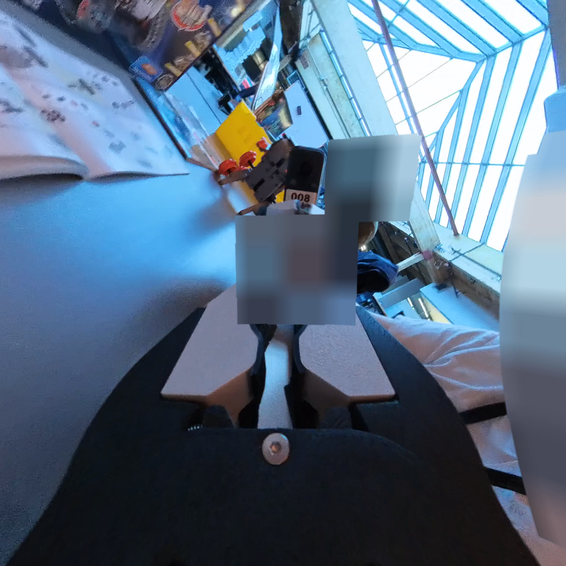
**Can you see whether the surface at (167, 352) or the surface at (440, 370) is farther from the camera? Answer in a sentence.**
The surface at (440, 370) is farther.

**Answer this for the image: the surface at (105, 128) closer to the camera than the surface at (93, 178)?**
no

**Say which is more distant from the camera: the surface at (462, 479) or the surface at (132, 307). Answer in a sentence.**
The surface at (132, 307) is further away.

